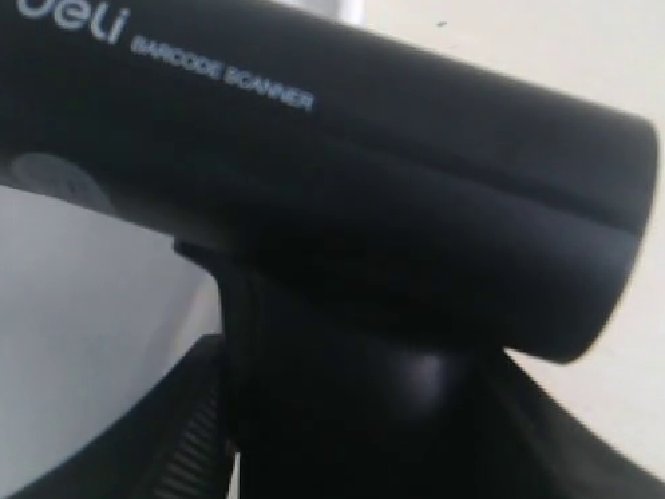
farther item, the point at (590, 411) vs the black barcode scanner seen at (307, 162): The point at (590, 411)
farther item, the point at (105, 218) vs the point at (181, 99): The point at (105, 218)
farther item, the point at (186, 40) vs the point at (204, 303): The point at (204, 303)
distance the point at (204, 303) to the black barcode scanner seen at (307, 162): 102 mm
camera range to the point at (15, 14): 88 mm
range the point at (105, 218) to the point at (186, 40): 109 mm
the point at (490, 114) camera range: 88 mm
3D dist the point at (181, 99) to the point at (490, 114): 41 mm
